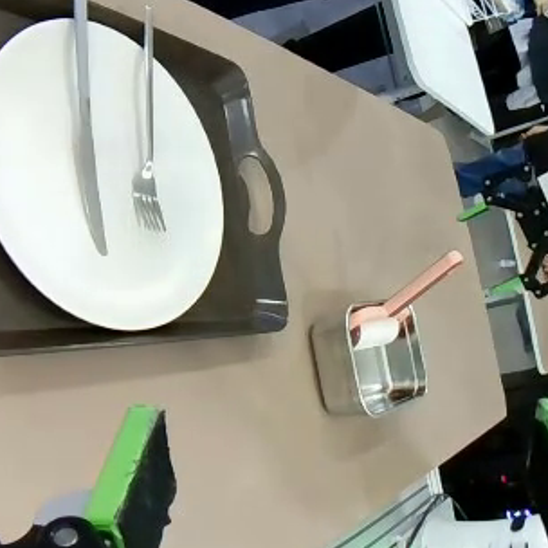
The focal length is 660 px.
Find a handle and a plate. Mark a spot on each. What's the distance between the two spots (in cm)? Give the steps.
Handle: at (455, 258), depth ~ 75.2 cm
Plate: at (150, 280), depth ~ 50.5 cm
Difference in the image plane ~ 28.3 cm
Depth difference = 75.2 - 50.5 = 24.7 cm
Distance = sqrt(difference in the image plane**2 + depth difference**2) = sqrt(28.3**2 + 24.7**2) = 37.6 cm
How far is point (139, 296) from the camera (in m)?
0.489
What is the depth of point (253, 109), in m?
0.681
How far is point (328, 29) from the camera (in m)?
2.540
